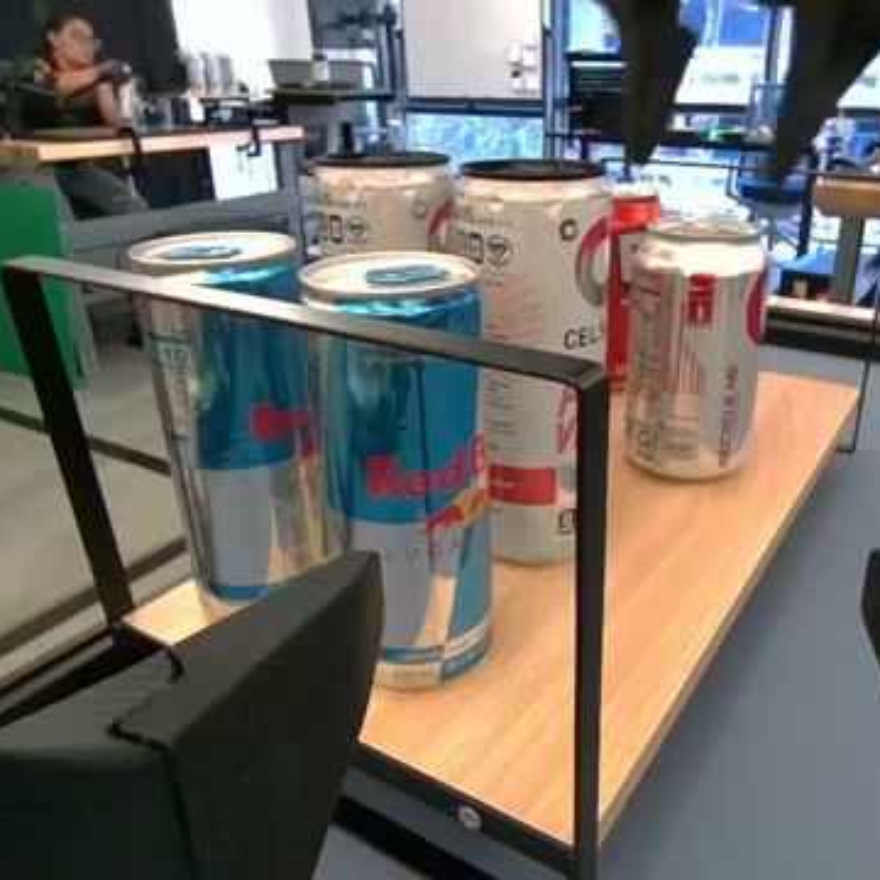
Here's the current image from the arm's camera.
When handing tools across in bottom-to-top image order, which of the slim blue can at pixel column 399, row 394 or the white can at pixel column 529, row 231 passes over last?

the white can

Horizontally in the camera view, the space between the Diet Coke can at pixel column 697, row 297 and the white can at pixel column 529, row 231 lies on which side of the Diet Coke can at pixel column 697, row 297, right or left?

left

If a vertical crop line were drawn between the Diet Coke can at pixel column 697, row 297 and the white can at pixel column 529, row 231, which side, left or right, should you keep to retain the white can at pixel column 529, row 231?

left

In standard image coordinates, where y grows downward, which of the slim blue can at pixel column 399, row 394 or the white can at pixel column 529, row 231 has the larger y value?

the slim blue can

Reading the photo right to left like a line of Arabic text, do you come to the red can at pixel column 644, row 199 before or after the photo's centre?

before

